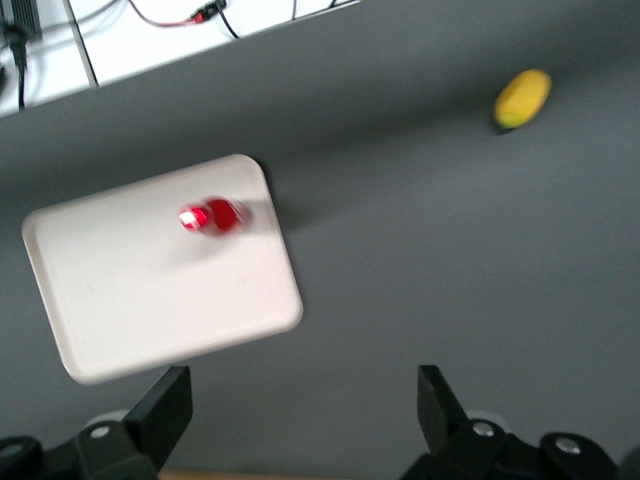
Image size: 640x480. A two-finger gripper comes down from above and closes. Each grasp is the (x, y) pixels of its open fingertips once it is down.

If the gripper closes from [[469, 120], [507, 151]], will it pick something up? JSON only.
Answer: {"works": false, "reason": "misses"}

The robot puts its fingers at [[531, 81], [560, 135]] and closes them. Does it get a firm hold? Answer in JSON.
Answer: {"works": false, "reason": "finger_hits_object"}

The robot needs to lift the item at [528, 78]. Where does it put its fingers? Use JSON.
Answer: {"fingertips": [[496, 87], [537, 114]]}

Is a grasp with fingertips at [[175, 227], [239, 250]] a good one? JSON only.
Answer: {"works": false, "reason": "slips"}

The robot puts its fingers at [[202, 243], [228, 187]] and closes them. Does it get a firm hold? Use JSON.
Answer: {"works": true}

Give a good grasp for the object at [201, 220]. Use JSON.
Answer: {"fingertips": [[201, 196], [229, 241]]}

